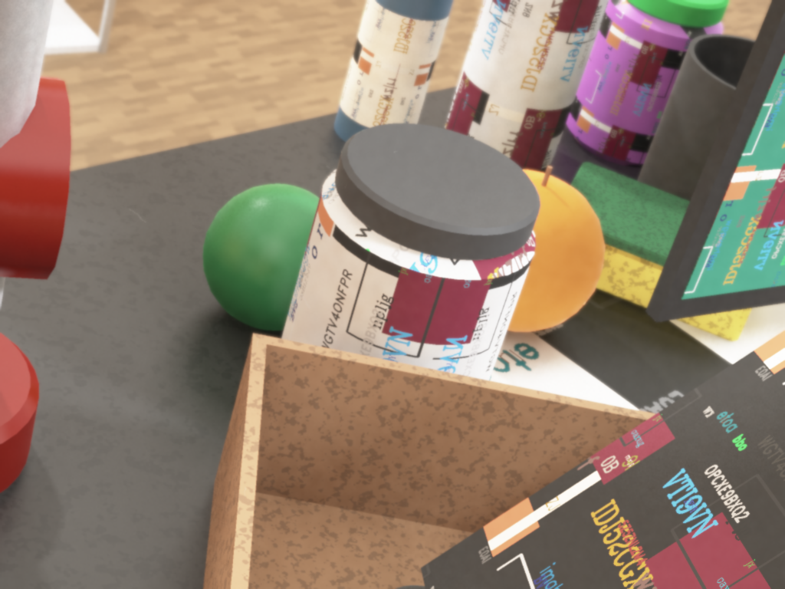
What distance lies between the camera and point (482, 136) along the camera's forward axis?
3.178 ft

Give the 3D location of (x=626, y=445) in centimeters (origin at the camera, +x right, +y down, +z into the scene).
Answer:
(7.9, 5.1, 57.7)

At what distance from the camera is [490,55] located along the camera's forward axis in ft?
3.114

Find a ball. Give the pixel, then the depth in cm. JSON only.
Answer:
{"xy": [259, 252], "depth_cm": 74.9}

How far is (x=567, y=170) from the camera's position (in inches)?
39.56

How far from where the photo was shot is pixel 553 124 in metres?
0.969

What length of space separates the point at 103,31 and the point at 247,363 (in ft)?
5.596

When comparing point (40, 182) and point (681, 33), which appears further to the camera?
point (681, 33)

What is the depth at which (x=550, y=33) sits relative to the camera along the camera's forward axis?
93.0cm

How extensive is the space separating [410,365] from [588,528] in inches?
5.42

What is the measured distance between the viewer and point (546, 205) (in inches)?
31.60

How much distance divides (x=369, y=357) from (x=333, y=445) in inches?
1.66

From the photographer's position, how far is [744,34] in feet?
9.716

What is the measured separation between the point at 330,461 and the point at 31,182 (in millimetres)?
177

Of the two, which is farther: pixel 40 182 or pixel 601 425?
pixel 601 425

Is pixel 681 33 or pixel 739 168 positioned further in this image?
pixel 681 33

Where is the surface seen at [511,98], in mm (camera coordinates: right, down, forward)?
(66, -109, 952)

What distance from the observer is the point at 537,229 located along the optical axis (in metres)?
0.795
